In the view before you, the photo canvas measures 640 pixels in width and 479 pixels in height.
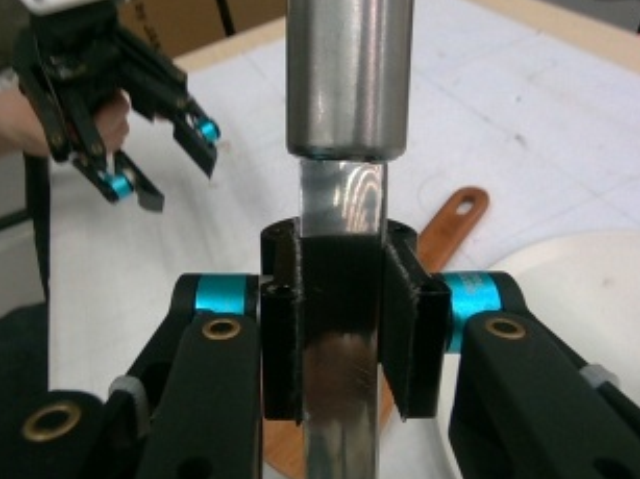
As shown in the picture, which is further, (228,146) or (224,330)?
(228,146)

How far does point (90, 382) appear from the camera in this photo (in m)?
0.272

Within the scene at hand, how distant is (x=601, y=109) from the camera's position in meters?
0.371

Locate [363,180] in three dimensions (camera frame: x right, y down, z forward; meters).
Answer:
(0.008, -0.011, 0.086)

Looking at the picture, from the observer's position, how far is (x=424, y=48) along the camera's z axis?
0.485 meters

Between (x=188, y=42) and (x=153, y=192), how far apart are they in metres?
1.895

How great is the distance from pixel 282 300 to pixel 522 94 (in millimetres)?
396

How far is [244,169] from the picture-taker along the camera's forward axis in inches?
15.49

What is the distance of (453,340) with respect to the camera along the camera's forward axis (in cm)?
7.8

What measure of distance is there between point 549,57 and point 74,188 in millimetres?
465

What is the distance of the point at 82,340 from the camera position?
0.295 meters

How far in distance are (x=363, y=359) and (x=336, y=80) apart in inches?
2.09

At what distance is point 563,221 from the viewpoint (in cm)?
30.0

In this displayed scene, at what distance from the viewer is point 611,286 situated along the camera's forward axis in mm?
252

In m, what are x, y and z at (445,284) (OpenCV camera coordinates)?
(0.021, 0.008, 0.077)

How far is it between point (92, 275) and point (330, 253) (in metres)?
0.306

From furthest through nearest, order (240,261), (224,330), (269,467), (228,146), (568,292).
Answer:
1. (228,146)
2. (240,261)
3. (568,292)
4. (269,467)
5. (224,330)

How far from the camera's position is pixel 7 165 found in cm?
177.7

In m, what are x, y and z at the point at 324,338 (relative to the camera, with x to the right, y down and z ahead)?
(0.001, 0.019, 0.086)

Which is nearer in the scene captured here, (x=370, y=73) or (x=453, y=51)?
(x=370, y=73)

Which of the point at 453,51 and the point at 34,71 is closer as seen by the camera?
the point at 34,71

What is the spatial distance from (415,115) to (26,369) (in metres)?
0.398

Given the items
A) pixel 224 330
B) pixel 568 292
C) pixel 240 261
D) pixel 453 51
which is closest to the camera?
pixel 224 330
